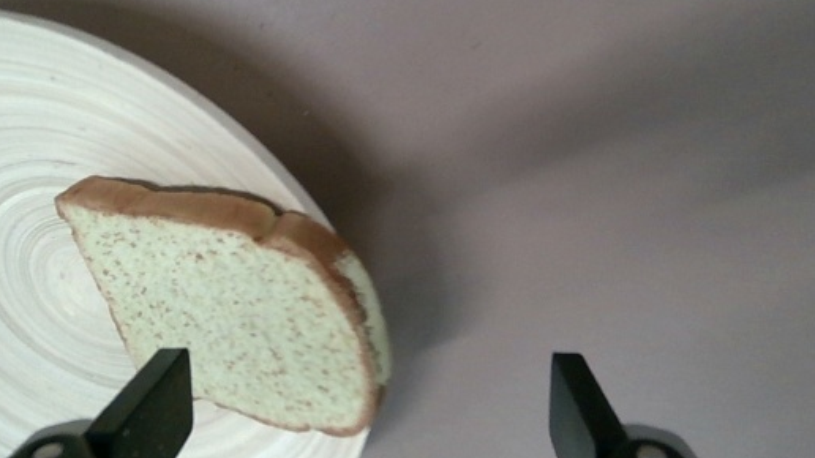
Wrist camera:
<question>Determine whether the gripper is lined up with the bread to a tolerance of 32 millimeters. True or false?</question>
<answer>False.</answer>
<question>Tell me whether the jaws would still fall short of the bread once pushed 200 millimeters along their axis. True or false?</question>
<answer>False.</answer>
